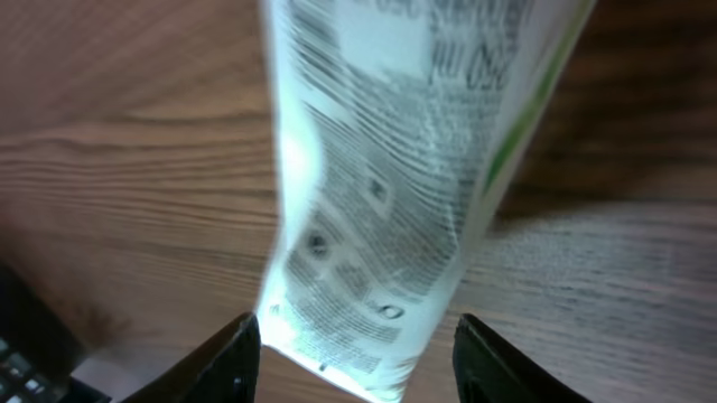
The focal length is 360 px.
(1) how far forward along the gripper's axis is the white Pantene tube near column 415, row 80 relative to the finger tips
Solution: 2.0 centimeters.
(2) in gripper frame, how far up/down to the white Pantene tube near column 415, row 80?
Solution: Up: 6.1 centimeters.
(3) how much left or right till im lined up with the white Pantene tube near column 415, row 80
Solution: Right: 1.5 centimeters.
